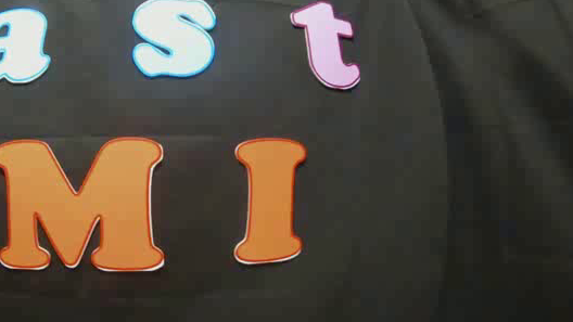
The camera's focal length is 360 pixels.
Q1. I want to know how far the spot at 322,247 is from the camera. [cm] Round it. Answer in JSON.
A1. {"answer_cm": 80}

Q2. Please report the distance between the lens and the spot at 334,247. [cm] Round it. Answer in JSON.
A2. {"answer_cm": 81}

Q3. The spot at 457,244 is how far from the camera (cm)? Round it. Answer in JSON.
A3. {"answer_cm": 93}

Q4. Estimate how far from the lens the spot at 196,215 is. [cm] Round it. Answer in JSON.
A4. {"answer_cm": 69}

Q5. What's the z-distance of the spot at 344,320 from the camera (cm)? Round it. Answer in JSON.
A5. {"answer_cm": 81}

